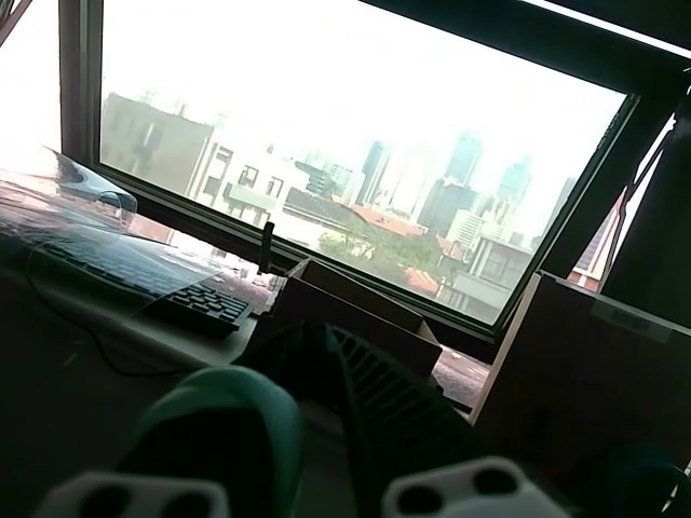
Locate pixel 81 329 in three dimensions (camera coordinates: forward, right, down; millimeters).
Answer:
(441, -250, 64)

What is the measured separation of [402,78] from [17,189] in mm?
587

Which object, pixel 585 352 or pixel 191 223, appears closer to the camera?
pixel 585 352

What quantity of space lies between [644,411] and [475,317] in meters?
0.472

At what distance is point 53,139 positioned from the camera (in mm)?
890

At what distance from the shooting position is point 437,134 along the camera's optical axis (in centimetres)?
86.3

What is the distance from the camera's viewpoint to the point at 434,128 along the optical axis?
85.9cm

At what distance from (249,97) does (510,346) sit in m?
0.627

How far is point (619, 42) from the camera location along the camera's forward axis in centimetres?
69.6

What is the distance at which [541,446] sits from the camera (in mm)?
556

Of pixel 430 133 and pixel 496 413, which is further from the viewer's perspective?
pixel 430 133

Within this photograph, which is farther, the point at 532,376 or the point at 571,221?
the point at 571,221

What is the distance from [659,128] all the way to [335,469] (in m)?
0.683

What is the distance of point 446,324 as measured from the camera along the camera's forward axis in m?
0.979

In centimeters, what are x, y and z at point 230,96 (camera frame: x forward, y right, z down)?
(88.3, -23.2, -29.4)

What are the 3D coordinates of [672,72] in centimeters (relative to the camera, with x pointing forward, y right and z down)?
(70.3, 45.3, -27.0)

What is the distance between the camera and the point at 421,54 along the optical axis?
0.808m

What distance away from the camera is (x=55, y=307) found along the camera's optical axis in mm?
445

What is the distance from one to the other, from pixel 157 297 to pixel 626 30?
27.28 inches

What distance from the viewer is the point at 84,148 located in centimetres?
92.6

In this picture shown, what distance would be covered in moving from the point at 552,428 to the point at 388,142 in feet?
1.792
